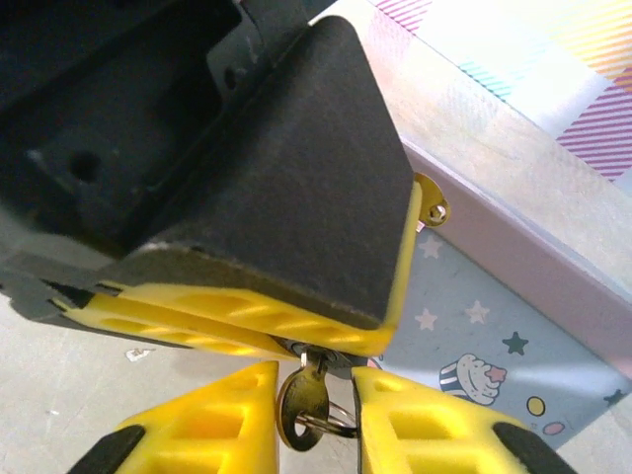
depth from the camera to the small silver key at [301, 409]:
8.4 centimeters
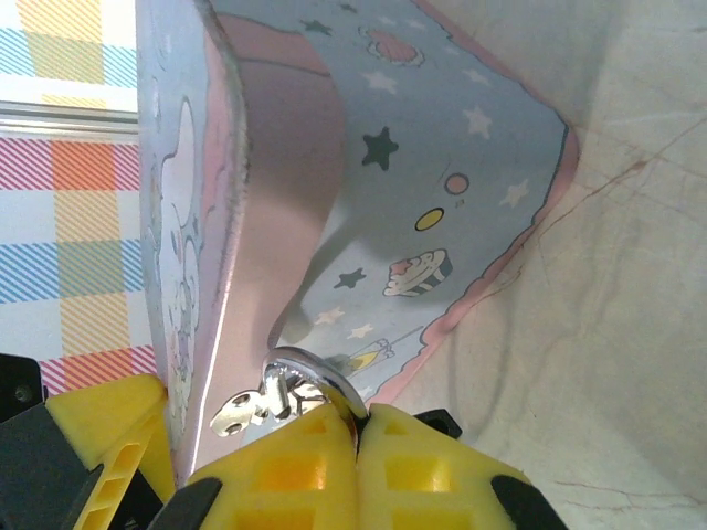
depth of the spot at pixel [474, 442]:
12.7 centimeters
